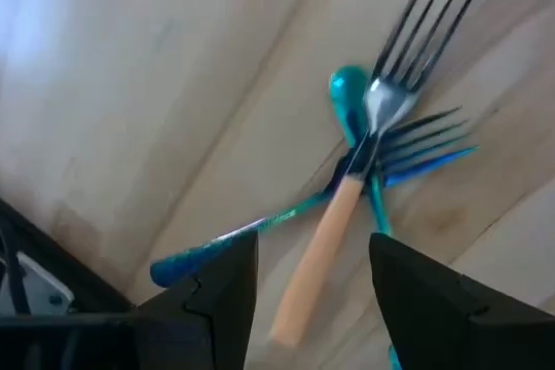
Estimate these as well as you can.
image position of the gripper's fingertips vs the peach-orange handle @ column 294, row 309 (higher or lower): higher
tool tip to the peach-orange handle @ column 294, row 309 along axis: 2in
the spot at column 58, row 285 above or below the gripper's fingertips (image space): below
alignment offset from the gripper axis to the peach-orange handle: left: 0in and down: 3in
